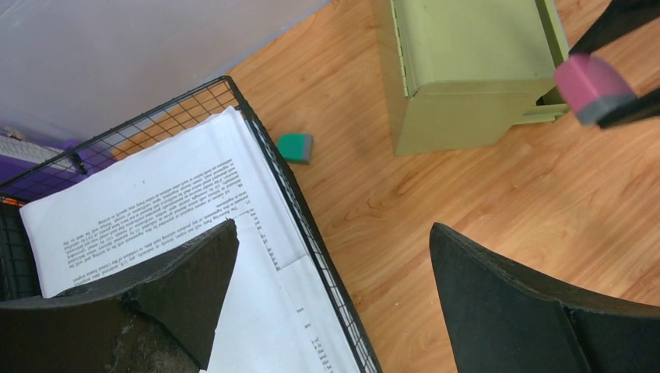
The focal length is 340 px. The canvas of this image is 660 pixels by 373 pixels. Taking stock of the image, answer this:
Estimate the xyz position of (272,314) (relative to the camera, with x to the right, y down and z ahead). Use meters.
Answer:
(-0.051, 0.100, 0.267)

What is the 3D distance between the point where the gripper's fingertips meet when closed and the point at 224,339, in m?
0.175

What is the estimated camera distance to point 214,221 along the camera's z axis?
291mm

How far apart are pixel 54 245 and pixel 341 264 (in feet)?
1.059

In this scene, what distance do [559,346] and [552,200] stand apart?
49.7 centimetres

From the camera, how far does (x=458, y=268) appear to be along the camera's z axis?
0.381 ft

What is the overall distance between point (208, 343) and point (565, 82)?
28.6 cm

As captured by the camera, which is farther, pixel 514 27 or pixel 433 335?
pixel 433 335

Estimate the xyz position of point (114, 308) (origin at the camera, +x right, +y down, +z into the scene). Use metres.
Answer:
(-0.044, 0.023, 0.065)

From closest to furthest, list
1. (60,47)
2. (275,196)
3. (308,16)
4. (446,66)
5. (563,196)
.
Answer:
(275,196)
(446,66)
(60,47)
(563,196)
(308,16)

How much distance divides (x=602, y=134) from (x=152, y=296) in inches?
24.45

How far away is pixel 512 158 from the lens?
501 mm

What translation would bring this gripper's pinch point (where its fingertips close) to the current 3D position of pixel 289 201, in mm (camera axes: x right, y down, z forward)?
(-34, -8, 107)

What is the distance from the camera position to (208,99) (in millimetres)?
568

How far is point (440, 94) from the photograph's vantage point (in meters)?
0.343

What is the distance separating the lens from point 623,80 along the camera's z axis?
0.242 meters

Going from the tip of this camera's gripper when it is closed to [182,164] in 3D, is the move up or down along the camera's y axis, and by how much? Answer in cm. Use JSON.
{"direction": "up", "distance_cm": 4.0}

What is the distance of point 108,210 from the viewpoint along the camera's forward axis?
29.7cm

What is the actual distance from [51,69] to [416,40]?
0.433m

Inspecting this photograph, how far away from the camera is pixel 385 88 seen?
1.719 ft

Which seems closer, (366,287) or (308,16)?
(366,287)

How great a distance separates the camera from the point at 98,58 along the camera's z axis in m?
0.430

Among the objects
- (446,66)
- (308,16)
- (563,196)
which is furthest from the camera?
(308,16)

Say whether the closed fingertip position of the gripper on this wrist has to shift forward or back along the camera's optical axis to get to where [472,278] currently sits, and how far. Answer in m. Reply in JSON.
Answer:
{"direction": "back", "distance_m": 0.045}

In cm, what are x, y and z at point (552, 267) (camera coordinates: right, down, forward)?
(29.8, 10.8, 45.9)

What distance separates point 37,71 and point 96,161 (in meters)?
0.151

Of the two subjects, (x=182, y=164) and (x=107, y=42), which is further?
(x=107, y=42)
